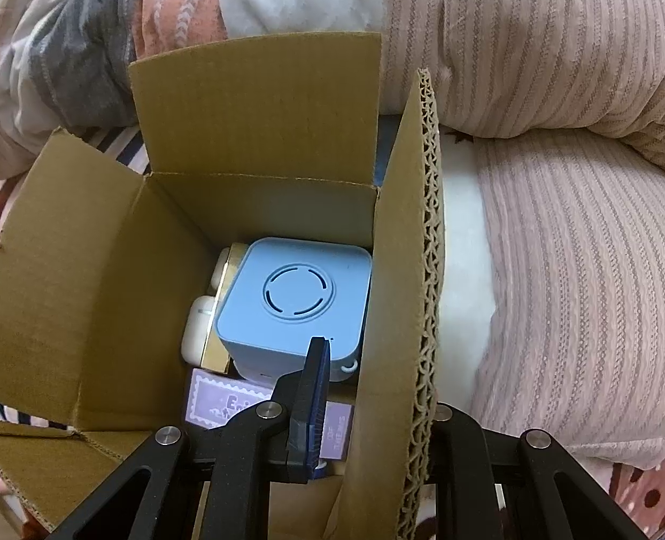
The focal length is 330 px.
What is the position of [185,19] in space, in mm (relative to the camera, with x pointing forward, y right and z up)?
(213, -137, 225)

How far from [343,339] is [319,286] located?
0.122 ft

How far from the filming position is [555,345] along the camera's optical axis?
0.146 m

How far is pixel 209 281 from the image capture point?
24.9cm

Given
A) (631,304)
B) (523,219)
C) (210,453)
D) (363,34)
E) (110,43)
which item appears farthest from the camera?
(110,43)

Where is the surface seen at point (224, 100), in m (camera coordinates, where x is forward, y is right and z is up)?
(0.135, -0.051, 0.079)

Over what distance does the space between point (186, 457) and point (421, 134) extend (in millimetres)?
98

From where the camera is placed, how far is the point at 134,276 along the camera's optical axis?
172mm

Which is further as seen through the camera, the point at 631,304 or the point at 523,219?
the point at 523,219

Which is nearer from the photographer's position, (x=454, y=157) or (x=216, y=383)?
(x=216, y=383)

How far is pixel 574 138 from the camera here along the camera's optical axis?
0.212 metres

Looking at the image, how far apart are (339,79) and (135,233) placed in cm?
14.2

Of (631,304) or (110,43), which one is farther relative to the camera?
(110,43)

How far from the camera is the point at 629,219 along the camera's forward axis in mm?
151

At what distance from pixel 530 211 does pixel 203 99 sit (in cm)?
22.0

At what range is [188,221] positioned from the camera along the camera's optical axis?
0.217 meters

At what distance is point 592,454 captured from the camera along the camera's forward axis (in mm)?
128

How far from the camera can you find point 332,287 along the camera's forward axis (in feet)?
0.620

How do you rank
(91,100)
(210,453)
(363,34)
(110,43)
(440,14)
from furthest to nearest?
(91,100), (110,43), (440,14), (363,34), (210,453)

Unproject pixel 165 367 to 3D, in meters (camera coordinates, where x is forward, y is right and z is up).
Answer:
(0.199, -0.115, -0.067)

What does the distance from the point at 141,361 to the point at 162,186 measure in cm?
10.9

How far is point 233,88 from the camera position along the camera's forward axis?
13.0 centimetres

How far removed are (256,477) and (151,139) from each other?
17.5 cm
